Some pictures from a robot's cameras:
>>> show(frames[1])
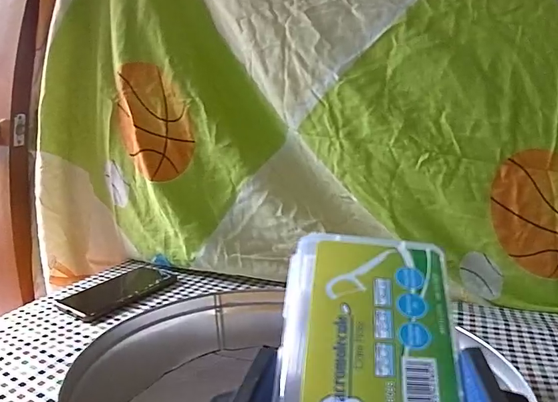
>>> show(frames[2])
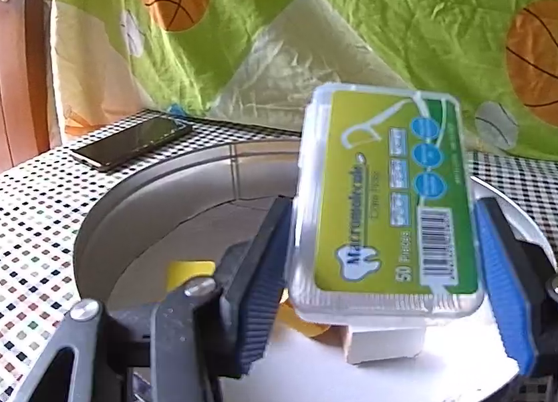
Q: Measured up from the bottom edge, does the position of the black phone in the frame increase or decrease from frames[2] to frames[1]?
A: decrease
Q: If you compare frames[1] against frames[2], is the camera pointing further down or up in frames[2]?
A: down
